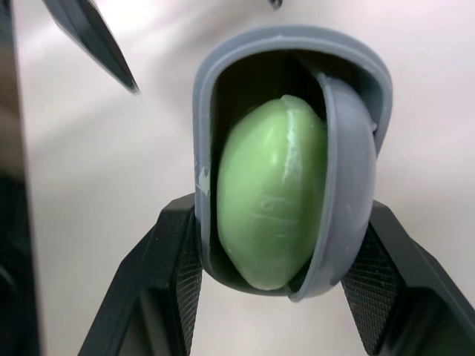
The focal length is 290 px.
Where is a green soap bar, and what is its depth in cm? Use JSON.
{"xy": [271, 201], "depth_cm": 5.6}
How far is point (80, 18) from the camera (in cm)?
11.6
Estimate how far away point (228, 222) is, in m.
0.06
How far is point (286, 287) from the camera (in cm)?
6.9
